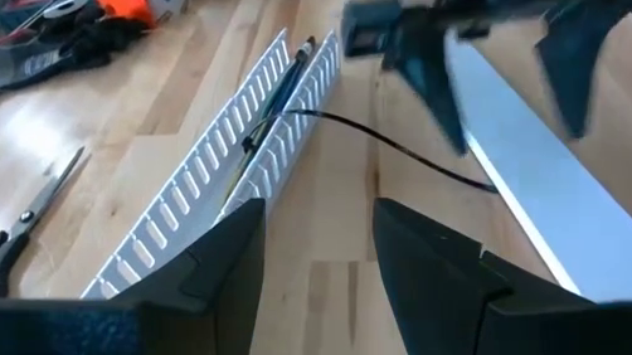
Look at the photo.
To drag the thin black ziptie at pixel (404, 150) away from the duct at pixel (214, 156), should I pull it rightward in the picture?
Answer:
yes
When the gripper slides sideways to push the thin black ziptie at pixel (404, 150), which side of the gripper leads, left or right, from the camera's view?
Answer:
right
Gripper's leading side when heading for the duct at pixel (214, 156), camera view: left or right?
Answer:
left
